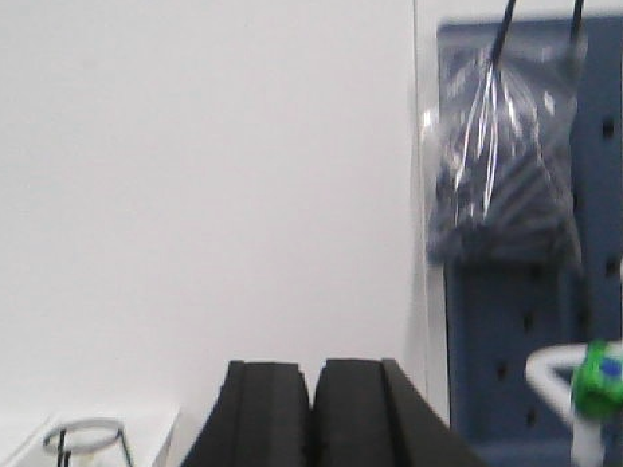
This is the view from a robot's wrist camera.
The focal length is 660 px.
Input: How far is the spot at (461, 3) to the spot at (66, 252)? (in m) Answer in JSON.
Output: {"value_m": 0.571}
Input: Give the depth of the spot at (66, 252) relative to the camera. (in m) Answer in JSON.
Output: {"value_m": 0.811}
Input: Estimate how far the spot at (551, 137) lies from the spot at (151, 409) in the physical scene. (in m) Answer in JSON.
Output: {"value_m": 0.578}
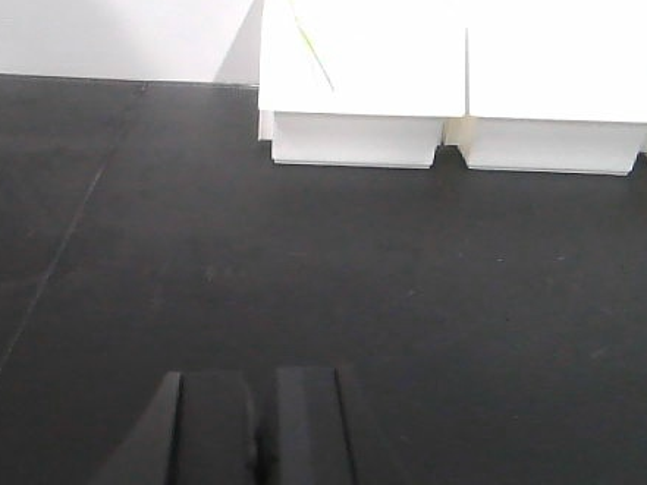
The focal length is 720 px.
Input: How far is the spot at (575, 359) to the spot at (181, 44)? (in m) Answer in JSON.
Output: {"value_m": 0.519}
Input: Give the depth of the spot at (90, 175) relative to the camera. (in m) Answer in JSON.
Output: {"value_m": 0.550}
Input: Estimate how far the spot at (96, 378) lies from the spot at (18, 374) in the physical scene. (in m) Answer in JSON.
Output: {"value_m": 0.039}
